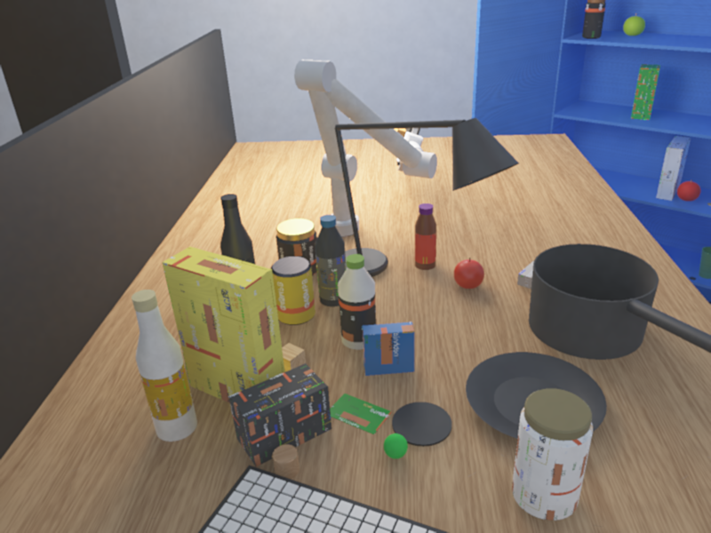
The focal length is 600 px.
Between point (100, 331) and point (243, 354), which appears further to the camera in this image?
point (100, 331)

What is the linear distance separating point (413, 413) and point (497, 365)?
0.169m

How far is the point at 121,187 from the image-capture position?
4.056ft

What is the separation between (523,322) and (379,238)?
1.450ft

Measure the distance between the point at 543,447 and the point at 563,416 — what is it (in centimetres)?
4.1

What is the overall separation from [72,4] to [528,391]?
2281 mm

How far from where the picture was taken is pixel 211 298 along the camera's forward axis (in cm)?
83.8

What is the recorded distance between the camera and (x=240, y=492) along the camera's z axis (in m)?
0.766

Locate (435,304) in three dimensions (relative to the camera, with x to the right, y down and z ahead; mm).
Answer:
(155, 73, 1156)

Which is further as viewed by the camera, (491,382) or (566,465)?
(491,382)

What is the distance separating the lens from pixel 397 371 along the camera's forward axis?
0.978 m

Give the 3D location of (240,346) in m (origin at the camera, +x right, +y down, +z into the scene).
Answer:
(-0.164, 0.115, 0.853)

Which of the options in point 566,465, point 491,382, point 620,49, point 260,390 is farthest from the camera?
point 620,49

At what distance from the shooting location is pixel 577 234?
54.56 inches

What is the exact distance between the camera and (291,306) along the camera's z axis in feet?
3.576

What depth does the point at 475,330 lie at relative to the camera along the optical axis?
107.6 cm

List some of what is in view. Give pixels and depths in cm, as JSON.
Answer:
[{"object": "can", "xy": [293, 290], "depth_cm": 107.4}, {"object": "bottle", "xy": [163, 372], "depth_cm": 81.0}, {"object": "box", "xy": [388, 348], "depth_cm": 95.4}]

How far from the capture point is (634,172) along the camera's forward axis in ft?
8.476
